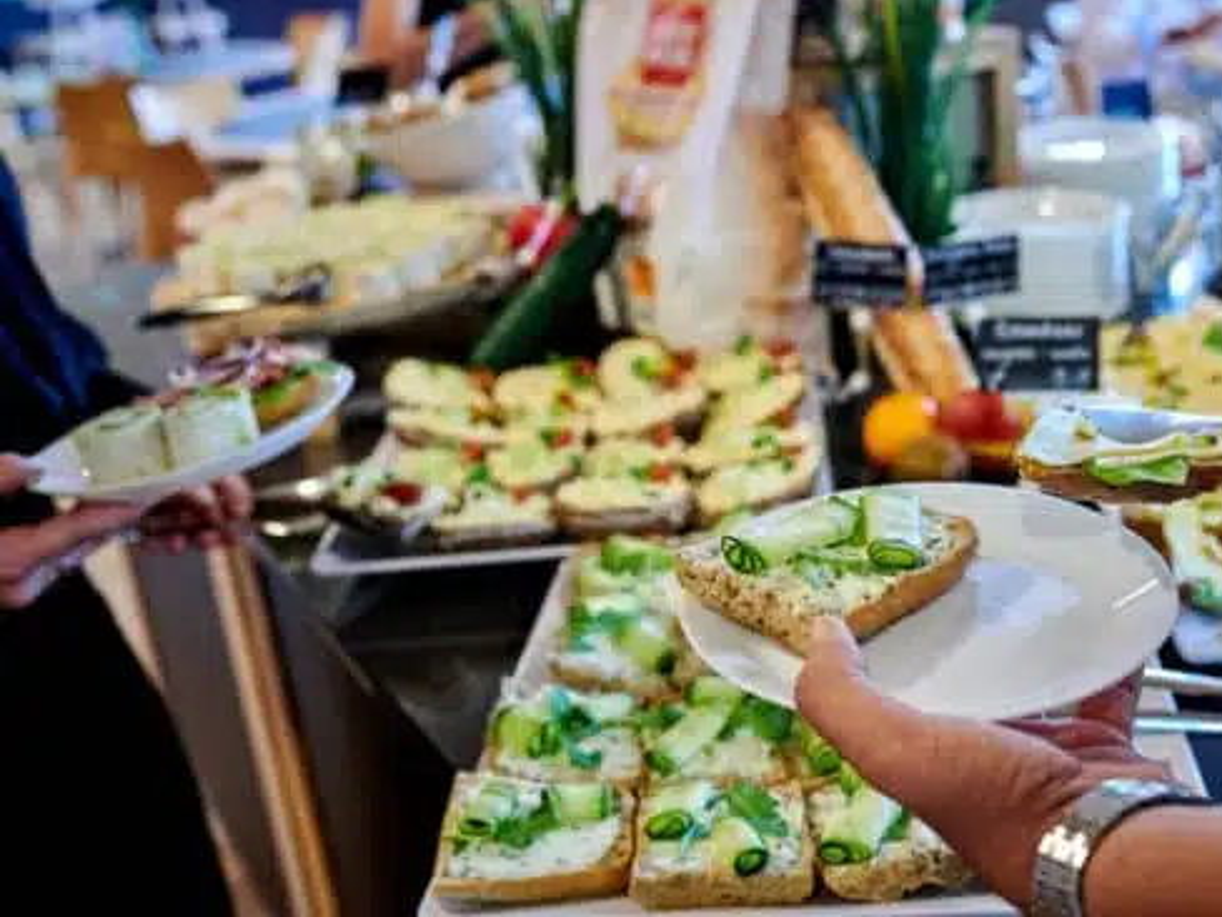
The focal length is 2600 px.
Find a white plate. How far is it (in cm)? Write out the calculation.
Position in the image: (995, 620)
Endpoints: (714, 665), (1170, 580)
Size in the image = sqrt((1170 - 714)**2 + (665 - 580)**2) = 464 px
Real size ~ 19.4 cm
Distance from the camera = focal length * real size / size in the image = 2600 * 19.4 / 464 = 108.7 cm
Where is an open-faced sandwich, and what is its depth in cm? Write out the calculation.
Position in the image: (830, 564)
Endpoints: (682, 585), (975, 544)
Size in the image = sqrt((975 - 682)**2 + (585 - 544)**2) = 296 px
Real size ~ 12.5 cm
Distance from the camera = focal length * real size / size in the image = 2600 * 12.5 / 296 = 109.8 cm
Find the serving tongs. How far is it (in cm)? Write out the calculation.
Position in the image: (249, 301)
Endpoints: (136, 324), (331, 281)
Size in the image = sqrt((331 - 136)**2 + (324 - 281)**2) = 200 px
Real size ~ 14.8 cm
Distance from the camera = focal length * real size / size in the image = 2600 * 14.8 / 200 = 192.4 cm
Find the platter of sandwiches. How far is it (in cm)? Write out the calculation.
Position in the image: (674, 777)
Endpoints: (487, 732), (1193, 777)
Size in the image = sqrt((1193 - 487)**2 + (777 - 732)**2) = 707 px
Real size ~ 31.6 cm
Distance from the camera = focal length * real size / size in the image = 2600 * 31.6 / 707 = 116.2 cm
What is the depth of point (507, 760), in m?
1.198
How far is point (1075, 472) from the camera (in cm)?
108.1
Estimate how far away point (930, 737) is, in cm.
91.0
